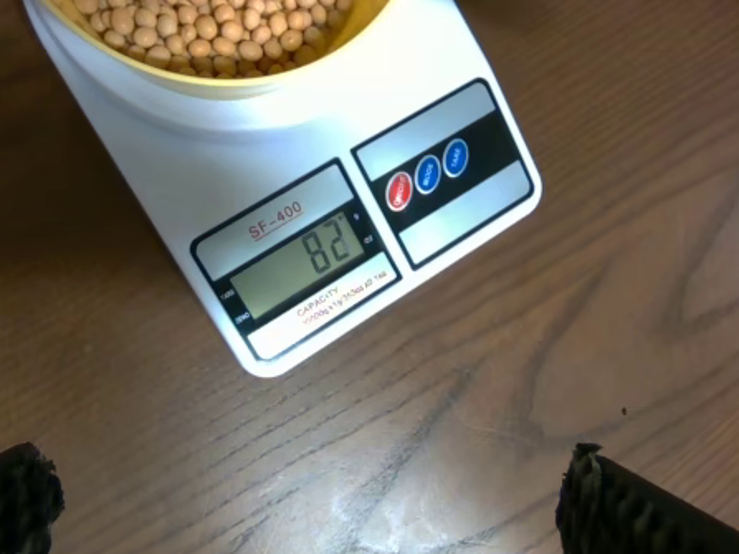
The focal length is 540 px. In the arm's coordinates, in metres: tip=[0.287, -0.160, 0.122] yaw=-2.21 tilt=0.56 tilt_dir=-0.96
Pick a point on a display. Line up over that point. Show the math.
Display: at (323, 250)
Going straight down, the gripper lands at: (251, 396)
Gap right in the picture ~ 0.025 m
Gap up in the picture ~ 0.060 m
Picture right, in the arm's axes = (cos(yaw), sin(yaw)) = (cos(-2.21), sin(-2.21)) = (-0.597, -0.803)
Picture up, in the arm's axes = (-sin(yaw), cos(yaw)) = (0.803, -0.597)
Move = gap right * picture right + gap up * picture up = 0.025 * (-0.597, -0.803) + 0.060 * (0.803, -0.597) = (0.033, -0.056) m
Goal = tip + move = (0.287, -0.160) + (0.033, -0.056) = (0.320, -0.216) m
Length of the move = sqrt(0.033**2 + (-0.056)**2) = 0.065 m
Lined up already (within 0.02 m)? 0.065 >= 0.02, so no
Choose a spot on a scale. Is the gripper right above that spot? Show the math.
Scale: at (319, 187)
Going straight down, the gripper lands at: (251, 396)
Gap right in the picture ~ 0.022 m
Gap up in the picture ~ 0.084 m
Picture right, in the arm's axes = (cos(yaw), sin(yaw)) = (cos(-2.21), sin(-2.21)) = (-0.597, -0.803)
Picture up, in the arm's axes = (-sin(yaw), cos(yaw)) = (0.803, -0.597)
Move = gap right * picture right + gap up * picture up = 0.022 * (-0.597, -0.803) + 0.084 * (0.803, -0.597) = (0.054, -0.068) m
Goal = tip + move = (0.287, -0.160) + (0.054, -0.068) = (0.341, -0.228) m
Length of the move = sqrt(0.054**2 + (-0.068)**2) = 0.087 m
Lined up (within 0.02 m)? 0.087 >= 0.02, so no
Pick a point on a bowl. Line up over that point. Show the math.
Bowl: at (214, 88)
Going straight down, the gripper lands at: (251, 396)
Gap right in the picture ~ -0.019 m
Gap up in the picture ~ 0.101 m
Picture right, in the arm's axes = (cos(yaw), sin(yaw)) = (cos(-2.21), sin(-2.21)) = (-0.597, -0.803)
Picture up, in the arm's axes = (-sin(yaw), cos(yaw)) = (0.803, -0.597)
Move = gap right * picture right + gap up * picture up = -0.019 * (-0.597, -0.803) + 0.101 * (0.803, -0.597) = (0.092, -0.045) m
Goal = tip + move = (0.287, -0.160) + (0.092, -0.045) = (0.379, -0.205) m
Length of the move = sqrt(0.092**2 + (-0.045)**2) = 0.102 m
Lined up already (within 0.02 m)? 0.102 >= 0.02, so no
